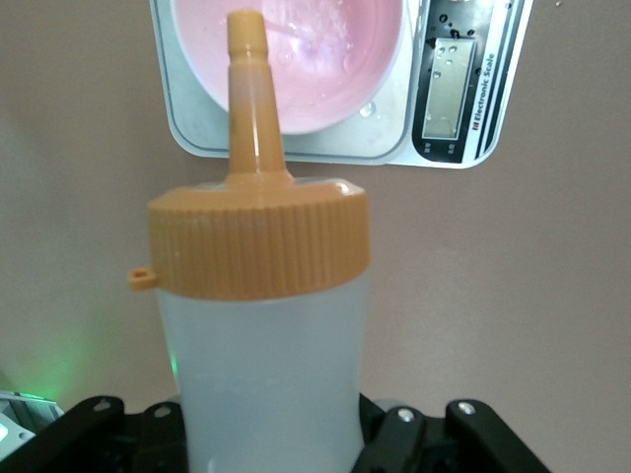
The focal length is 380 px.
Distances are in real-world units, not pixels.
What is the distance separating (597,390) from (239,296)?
391 mm

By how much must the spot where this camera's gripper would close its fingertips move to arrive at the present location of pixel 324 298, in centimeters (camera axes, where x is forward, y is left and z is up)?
(17.7, -1.7, 0.6)

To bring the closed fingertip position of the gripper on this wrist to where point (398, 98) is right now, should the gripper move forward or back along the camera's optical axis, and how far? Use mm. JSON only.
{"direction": "forward", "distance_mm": 46}

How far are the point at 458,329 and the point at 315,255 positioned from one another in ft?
0.93

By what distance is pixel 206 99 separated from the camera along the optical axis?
22.1 cm

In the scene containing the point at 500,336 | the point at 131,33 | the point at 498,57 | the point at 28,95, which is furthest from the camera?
the point at 500,336

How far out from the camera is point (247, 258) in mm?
70

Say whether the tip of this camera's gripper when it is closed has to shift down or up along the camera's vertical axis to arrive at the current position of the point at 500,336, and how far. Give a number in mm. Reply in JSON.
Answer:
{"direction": "down", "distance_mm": 23}

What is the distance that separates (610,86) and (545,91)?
3.5 cm

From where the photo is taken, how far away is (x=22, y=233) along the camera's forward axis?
0.33 metres

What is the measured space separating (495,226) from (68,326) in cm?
41.0

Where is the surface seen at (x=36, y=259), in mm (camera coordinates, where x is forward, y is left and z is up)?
(346, 258, -20)

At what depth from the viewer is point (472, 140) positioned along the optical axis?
0.23 meters

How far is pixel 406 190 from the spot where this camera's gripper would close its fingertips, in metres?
0.16

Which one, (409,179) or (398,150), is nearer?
(398,150)

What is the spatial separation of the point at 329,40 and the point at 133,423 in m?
0.18

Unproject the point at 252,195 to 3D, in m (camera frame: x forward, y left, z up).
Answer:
(0.074, 0.013, 0.008)

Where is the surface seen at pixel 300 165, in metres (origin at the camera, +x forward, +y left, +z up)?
(0.271, 0.013, 0.052)

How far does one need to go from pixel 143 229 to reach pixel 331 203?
17.0 centimetres

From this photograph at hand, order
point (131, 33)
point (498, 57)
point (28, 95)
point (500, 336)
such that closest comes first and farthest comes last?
point (498, 57)
point (131, 33)
point (28, 95)
point (500, 336)

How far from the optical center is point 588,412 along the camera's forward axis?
347 mm

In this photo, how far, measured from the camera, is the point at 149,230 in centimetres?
8.1

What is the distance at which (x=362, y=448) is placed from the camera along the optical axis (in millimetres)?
93

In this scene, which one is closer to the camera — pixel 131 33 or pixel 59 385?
pixel 131 33

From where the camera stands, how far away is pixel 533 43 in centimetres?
22.0

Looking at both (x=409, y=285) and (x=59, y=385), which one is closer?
(x=409, y=285)

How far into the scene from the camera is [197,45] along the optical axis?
132mm
